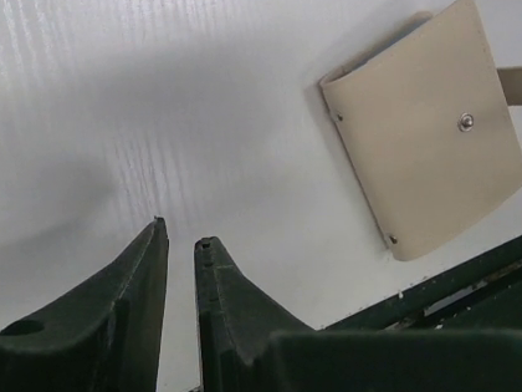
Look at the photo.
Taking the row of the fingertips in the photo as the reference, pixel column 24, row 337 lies below it.
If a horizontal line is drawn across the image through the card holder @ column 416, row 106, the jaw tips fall below it.
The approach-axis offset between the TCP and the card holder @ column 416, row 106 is 8.7 centimeters.
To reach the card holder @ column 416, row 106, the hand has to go right.
